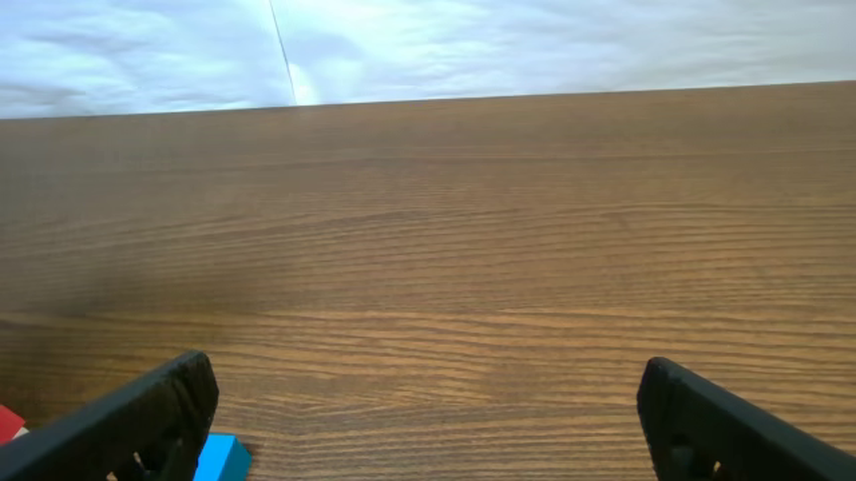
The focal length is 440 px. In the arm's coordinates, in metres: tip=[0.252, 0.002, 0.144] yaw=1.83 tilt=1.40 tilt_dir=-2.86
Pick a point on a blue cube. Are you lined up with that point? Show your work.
Blue cube: at (221, 458)
Spot straight below the gripper: below the image
Error right in the image ≈ -0.113 m
Error up in the image ≈ 0.042 m
Image right, in the arm's axes = (cos(yaw), sin(yaw)) = (cos(1.83), sin(1.83)) = (-0.256, 0.967)
Image up, in the arm's axes = (-sin(yaw), cos(yaw)) = (-0.967, -0.256)
Move = error right · image right + error up · image up = -0.113 · (-0.256, 0.967) + 0.042 · (-0.967, -0.256) = (-0.012, -0.120) m
Goal = tip + move = (0.252, 0.002) + (-0.012, -0.120) = (0.240, -0.118) m
Length of the move = √((-0.012)² + (-0.120)²) = 0.121 m
Lined up (within 0.02 m)? 0.121 ≥ 0.02, so no
